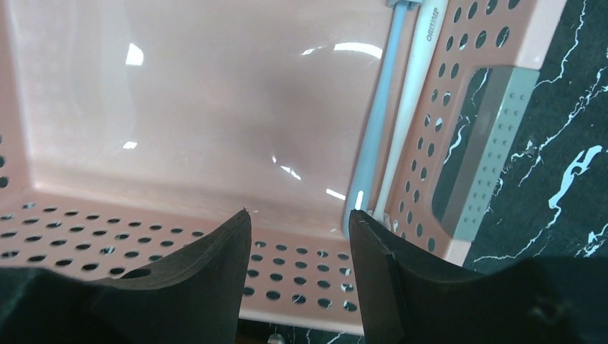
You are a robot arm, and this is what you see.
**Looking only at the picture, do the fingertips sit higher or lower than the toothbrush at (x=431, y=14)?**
lower

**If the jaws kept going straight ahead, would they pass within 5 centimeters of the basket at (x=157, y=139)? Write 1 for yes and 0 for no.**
0

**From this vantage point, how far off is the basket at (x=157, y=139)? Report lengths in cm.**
21.7

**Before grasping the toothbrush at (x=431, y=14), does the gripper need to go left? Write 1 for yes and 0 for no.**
0

